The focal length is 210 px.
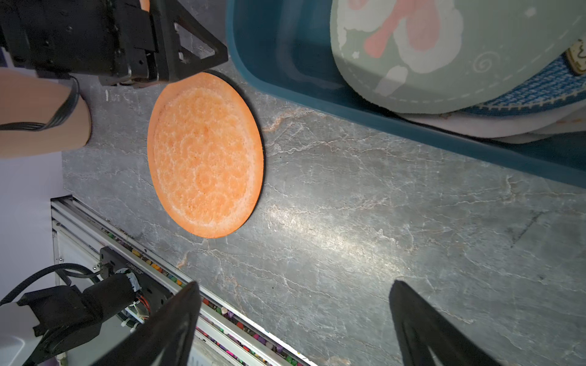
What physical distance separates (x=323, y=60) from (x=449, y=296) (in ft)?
0.824

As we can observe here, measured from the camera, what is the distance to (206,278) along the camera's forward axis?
1.058 ft

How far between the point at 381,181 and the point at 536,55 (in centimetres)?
13.2

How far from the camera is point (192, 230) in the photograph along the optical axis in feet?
1.032

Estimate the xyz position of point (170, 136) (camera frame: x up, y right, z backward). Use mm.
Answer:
(60, -181, -303)

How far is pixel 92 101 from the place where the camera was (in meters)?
0.370

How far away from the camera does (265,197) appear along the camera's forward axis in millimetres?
259

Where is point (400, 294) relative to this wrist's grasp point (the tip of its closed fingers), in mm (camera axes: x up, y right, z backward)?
(6, 45, 9)

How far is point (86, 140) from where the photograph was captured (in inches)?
15.04

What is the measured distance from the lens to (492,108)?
0.505ft

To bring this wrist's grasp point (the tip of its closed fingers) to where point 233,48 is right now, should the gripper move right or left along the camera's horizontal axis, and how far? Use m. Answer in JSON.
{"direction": "left", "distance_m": 0.052}

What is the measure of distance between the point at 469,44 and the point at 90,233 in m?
0.672

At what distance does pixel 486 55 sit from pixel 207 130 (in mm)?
289

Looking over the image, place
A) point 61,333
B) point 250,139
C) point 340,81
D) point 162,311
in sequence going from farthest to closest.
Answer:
point 61,333 > point 250,139 > point 340,81 > point 162,311

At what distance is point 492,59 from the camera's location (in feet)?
0.501

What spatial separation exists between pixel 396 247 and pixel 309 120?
15.3cm

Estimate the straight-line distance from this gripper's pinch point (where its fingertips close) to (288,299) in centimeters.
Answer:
19.9

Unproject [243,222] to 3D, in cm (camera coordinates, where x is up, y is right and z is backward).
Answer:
(-5.4, -6.6, -27.6)

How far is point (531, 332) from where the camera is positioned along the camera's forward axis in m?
0.180

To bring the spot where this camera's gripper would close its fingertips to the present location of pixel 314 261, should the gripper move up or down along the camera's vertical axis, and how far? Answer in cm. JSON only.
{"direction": "down", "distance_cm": 4.1}

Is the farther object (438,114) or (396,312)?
(438,114)

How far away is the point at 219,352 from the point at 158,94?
395 mm

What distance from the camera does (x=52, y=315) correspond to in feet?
0.927

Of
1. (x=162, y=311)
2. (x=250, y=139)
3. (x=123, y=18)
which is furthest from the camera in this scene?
(x=250, y=139)

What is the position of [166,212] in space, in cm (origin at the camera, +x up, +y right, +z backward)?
(-4.9, -20.5, -33.5)

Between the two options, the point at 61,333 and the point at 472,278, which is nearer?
the point at 472,278
